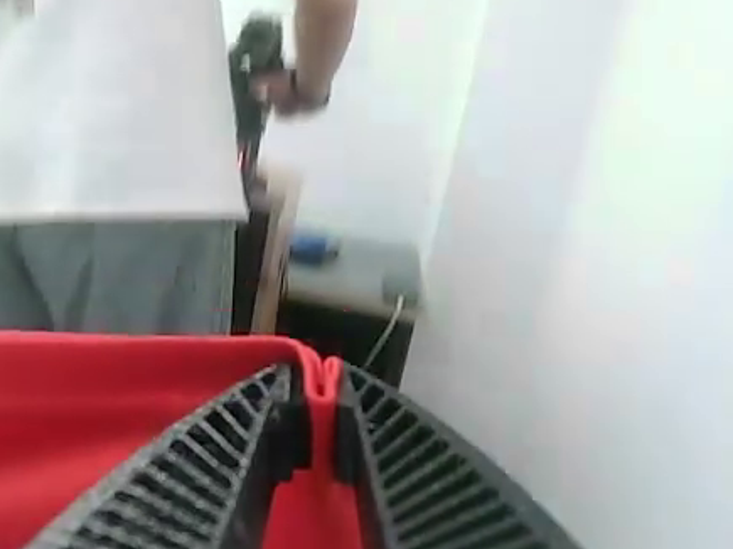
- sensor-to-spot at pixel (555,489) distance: 149 centimeters
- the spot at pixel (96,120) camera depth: 85 centimeters
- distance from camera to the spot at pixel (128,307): 90 centimeters
